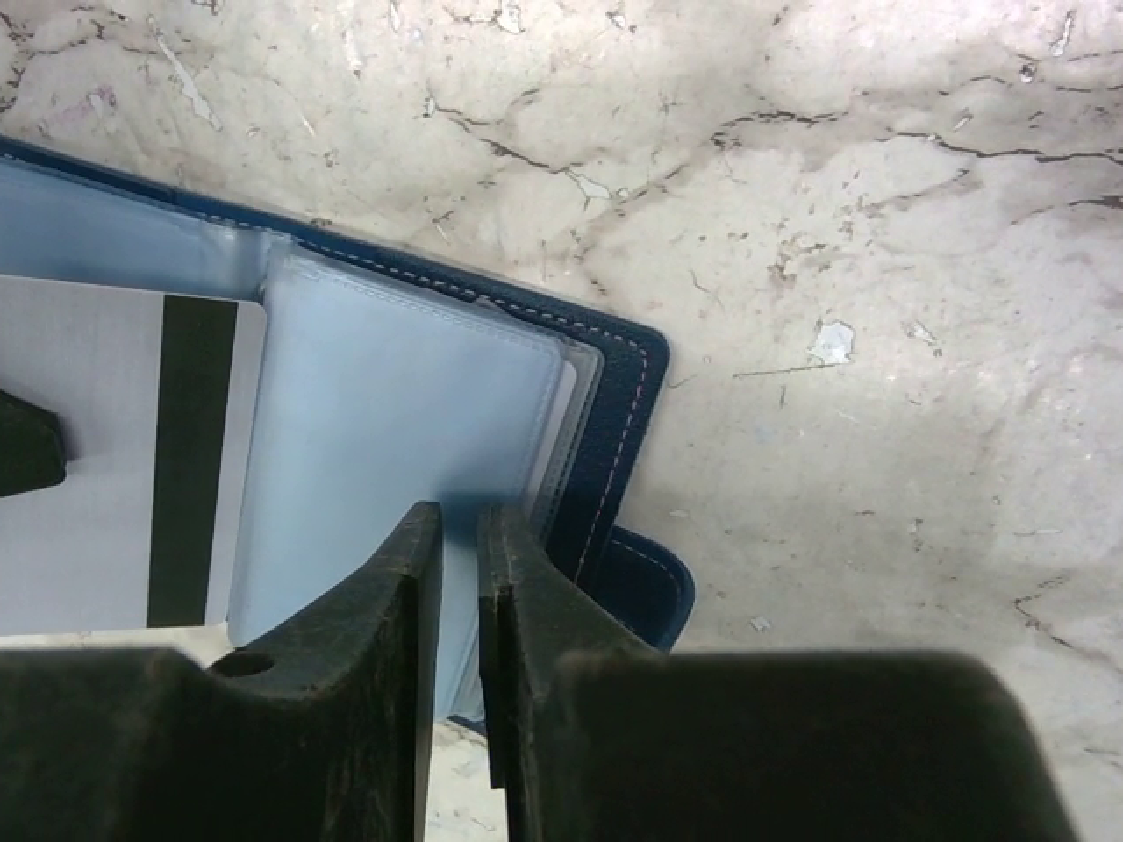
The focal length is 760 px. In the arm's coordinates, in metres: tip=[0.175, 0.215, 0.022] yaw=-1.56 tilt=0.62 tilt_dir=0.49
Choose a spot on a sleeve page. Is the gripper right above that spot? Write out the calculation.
Sleeve page: at (381, 421)
Where the gripper would land: (483, 495)
Gap right in the picture ~ -0.016 m
Gap up in the picture ~ 0.019 m
Picture right, in the arm's axes = (cos(yaw), sin(yaw)) = (cos(-1.56), sin(-1.56)) = (0.011, -1.000)
Picture up, in the arm's axes = (-sin(yaw), cos(yaw)) = (1.000, 0.011)
Move = gap right * picture right + gap up * picture up = -0.016 * (0.011, -1.000) + 0.019 * (1.000, 0.011) = (0.019, 0.016) m
New position = tip + move = (0.175, 0.215) + (0.019, 0.016) = (0.194, 0.231) m
Distance to move = sqrt(0.019**2 + 0.016**2) = 0.025 m
Lined up (within 0.02 m)? 0.025 >= 0.02, so no
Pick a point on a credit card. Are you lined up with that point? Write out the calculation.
Credit card: at (83, 465)
Where the gripper would land: (483, 495)
Gap right in the picture ~ -0.071 m
Gap up in the picture ~ 0.012 m
Picture right, in the arm's axes = (cos(yaw), sin(yaw)) = (cos(-1.56), sin(-1.56)) = (0.011, -1.000)
Picture up, in the arm's axes = (-sin(yaw), cos(yaw)) = (1.000, 0.011)
Move = gap right * picture right + gap up * picture up = -0.071 * (0.011, -1.000) + 0.012 * (1.000, 0.011) = (0.011, 0.071) m
New position = tip + move = (0.175, 0.215) + (0.011, 0.071) = (0.186, 0.286) m
Distance to move = sqrt(0.011**2 + 0.071**2) = 0.072 m
Lined up (within 0.02 m)? 0.072 >= 0.02, so no
